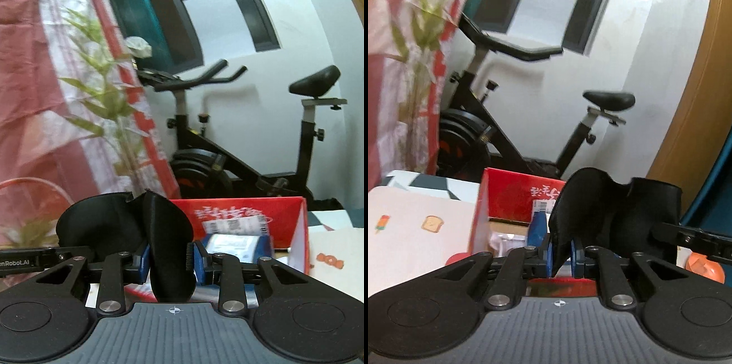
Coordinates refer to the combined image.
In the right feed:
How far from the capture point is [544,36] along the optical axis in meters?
1.027

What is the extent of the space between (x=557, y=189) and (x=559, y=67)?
906 millimetres

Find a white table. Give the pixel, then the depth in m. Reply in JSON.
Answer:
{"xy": [397, 232], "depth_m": 0.316}

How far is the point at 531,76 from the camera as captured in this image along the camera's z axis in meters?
1.045

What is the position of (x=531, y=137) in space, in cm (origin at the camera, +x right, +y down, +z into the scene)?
(-10.9, -26.1, 121.1)

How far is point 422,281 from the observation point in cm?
6.1

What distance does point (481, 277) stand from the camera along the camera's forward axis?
0.078 metres

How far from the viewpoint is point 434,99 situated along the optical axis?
631 mm

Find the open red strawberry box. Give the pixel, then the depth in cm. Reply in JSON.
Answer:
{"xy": [520, 193], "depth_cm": 40.2}

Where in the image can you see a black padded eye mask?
(601,207)

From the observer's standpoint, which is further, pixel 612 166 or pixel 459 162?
pixel 612 166

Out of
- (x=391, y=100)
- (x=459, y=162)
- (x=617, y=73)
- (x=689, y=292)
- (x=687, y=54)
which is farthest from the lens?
(x=617, y=73)

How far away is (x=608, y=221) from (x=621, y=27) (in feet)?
4.102

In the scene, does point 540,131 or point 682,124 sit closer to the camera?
point 682,124

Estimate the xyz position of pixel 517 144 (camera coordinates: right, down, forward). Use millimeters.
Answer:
(-194, -225, 1221)

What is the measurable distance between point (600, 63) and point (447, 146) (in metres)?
0.934

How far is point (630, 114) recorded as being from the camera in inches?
40.15

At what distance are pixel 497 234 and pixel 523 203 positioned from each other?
3.27 inches

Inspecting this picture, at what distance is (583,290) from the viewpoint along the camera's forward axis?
22.4 cm

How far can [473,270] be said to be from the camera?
3.09 inches
